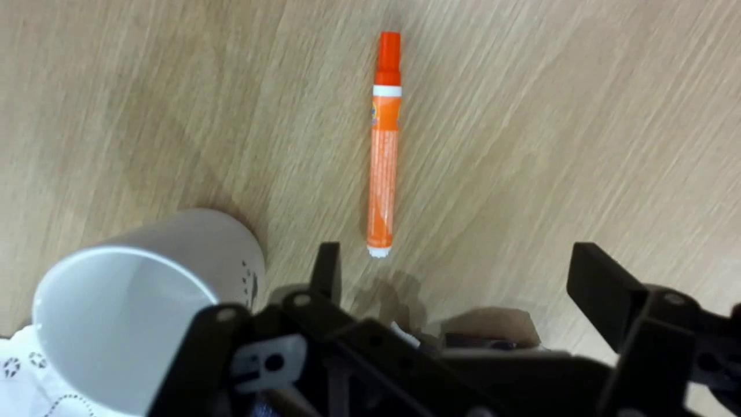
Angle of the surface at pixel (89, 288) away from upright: 7 deg
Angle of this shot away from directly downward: 17 deg
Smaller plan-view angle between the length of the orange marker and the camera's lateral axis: 87 deg
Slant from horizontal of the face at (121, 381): 81 deg
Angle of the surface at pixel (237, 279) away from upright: 7 deg
